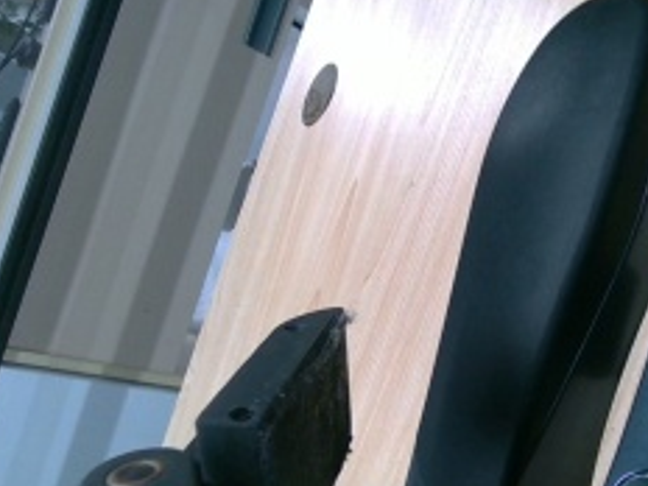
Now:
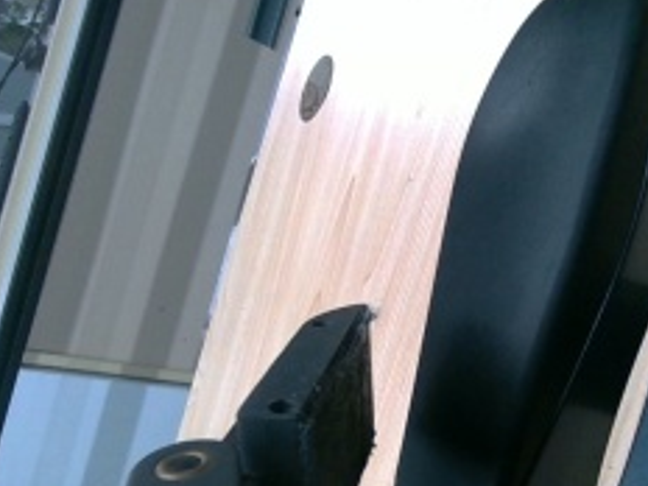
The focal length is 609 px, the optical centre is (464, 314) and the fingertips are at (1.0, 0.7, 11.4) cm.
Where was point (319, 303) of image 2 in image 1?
[318, 301]
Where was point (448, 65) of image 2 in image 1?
[452, 77]
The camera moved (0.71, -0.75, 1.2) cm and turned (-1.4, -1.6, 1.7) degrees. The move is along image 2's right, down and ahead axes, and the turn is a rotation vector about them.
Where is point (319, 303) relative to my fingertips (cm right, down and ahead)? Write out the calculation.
Same point in image 1: (318, 301)
Lens distortion: small
With the camera's turn undone = (318, 301) rotated by (1.4, 1.6, -1.7) degrees = (335, 290)
Disparity in x = 335 - 319 = 16 px
Pixels from centre = 335 - 464 = -129 px
Depth = (focal length × move right - pixels from centre × move ahead) / disparity = (609 × 0.71 - (-129) × 1.2) / 16 = (432.39 - (-154.8)) / 16 = 587.19 / 16 = 36.7 cm
Right of the camera = (x - centre x) × depth / focal length = (319 - 464) × 36.7 / 609 = -8.7 cm
Down from the camera = (y - centre y) × depth / focal length = (303 - 314) × 36.7 / 609 = -0.7 cm
From the fingertips = (right, down, depth) - fingertips = (-8.7, -0.7, 36.7) - (1.0, 0.7, 11.4) = (-9.7, -1.4, 25.3) cm
Between the fingers? no
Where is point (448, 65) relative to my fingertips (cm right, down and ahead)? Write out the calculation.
Same point in image 1: (452, 77)
Lens distortion: small
With the camera's turn undone = (452, 77) rotated by (1.4, 1.6, -1.7) degrees = (462, 60)
Disparity in x = 462 - 448 = 14 px
Pixels from centre = 462 - 464 = -2 px
Depth = (focal length × move right - pixels from centre × move ahead) / disparity = (609 × 0.71 - (-2) × 1.2) / 14 = (432.39 - (-2.4)) / 14 = 434.79 / 14 = 31.1 cm
Right of the camera = (x - centre x) × depth / focal length = (448 - 464) × 31.1 / 609 = -0.8 cm
Down from the camera = (y - centre y) × depth / focal length = (65 - 314) × 31.1 / 609 = -12.7 cm
From the fingertips = (right, down, depth) - fingertips = (-0.8, -12.7, 31.1) - (1.0, 0.7, 11.4) = (-1.8, -13.4, 19.7) cm
Between the fingers? no
